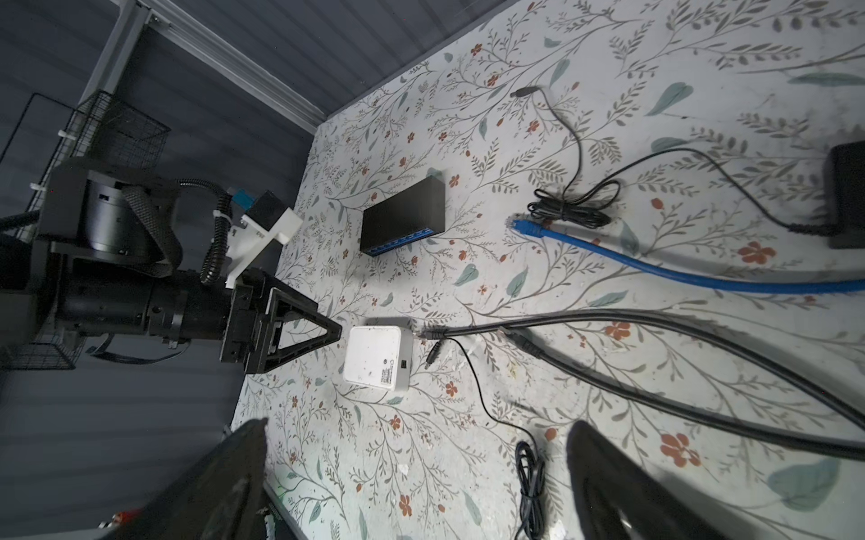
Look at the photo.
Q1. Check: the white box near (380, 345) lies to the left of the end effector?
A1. Yes

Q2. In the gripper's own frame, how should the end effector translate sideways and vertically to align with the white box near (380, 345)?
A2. 4.2 cm left and 16.7 cm down

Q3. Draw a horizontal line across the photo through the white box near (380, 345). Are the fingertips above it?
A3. No

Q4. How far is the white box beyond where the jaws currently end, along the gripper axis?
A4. Approximately 23.0 cm

